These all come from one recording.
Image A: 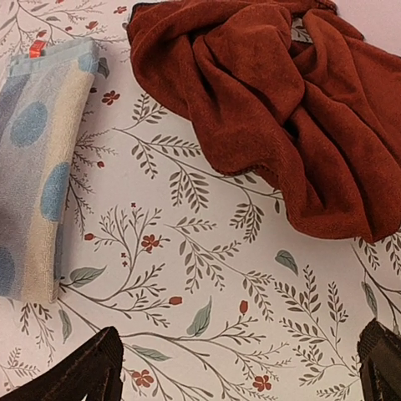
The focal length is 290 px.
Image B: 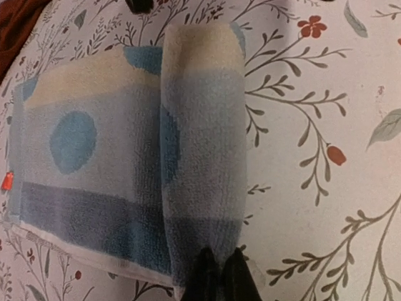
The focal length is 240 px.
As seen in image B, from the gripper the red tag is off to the left.
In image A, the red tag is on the left.
